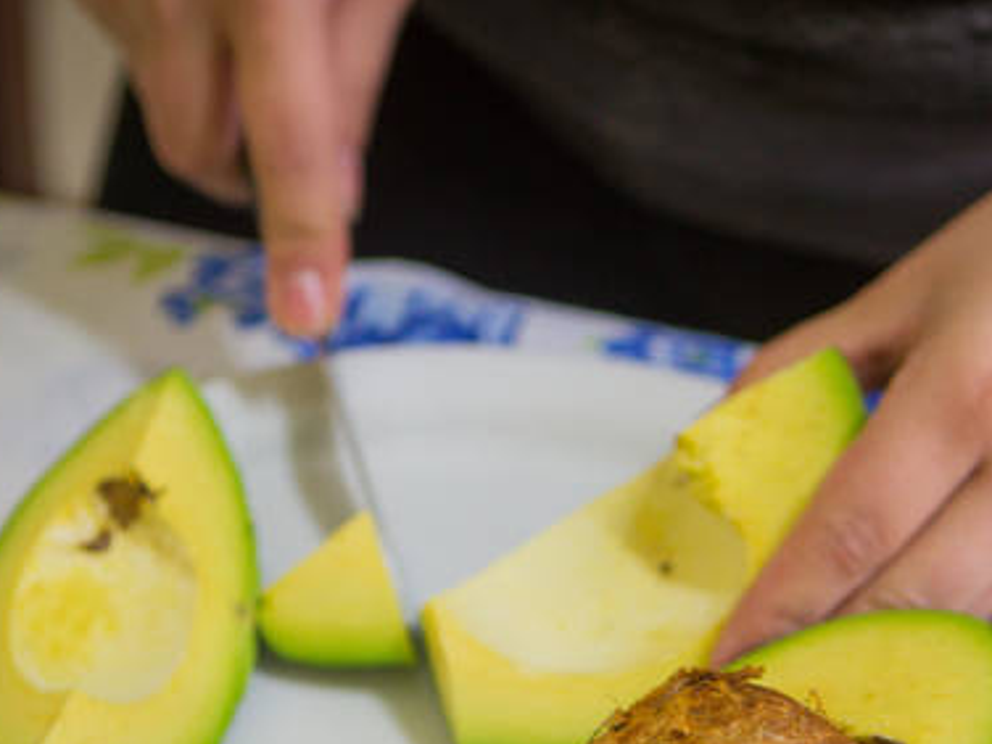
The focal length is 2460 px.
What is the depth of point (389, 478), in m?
0.593
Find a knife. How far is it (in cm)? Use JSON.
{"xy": [312, 447], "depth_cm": 59.9}
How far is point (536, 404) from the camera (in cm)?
60.5
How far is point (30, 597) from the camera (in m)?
0.518
